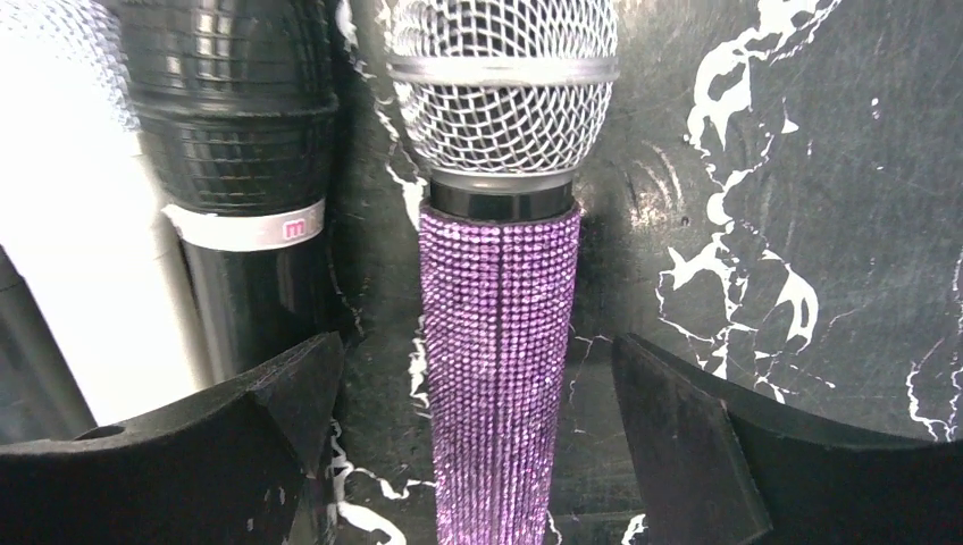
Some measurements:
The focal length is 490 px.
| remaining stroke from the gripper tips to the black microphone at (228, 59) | 1.4 centimetres |
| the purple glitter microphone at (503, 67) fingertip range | 8.3 centimetres |
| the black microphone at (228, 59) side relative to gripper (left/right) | Left |
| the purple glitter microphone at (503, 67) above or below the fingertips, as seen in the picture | Above |
